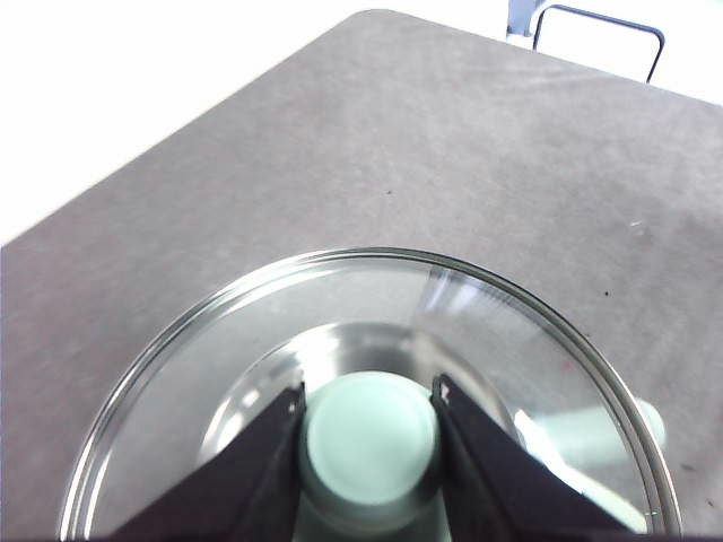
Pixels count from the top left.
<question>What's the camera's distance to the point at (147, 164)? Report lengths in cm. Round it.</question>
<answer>61 cm.</answer>
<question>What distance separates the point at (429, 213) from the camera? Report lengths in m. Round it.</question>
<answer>0.55 m.</answer>
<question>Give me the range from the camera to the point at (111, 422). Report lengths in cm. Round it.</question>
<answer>14 cm.</answer>
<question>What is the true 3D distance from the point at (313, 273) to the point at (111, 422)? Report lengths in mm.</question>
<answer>75 mm.</answer>
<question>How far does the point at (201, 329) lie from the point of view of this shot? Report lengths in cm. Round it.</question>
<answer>16 cm.</answer>
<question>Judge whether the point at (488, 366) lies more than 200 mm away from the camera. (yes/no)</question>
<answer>Yes.</answer>
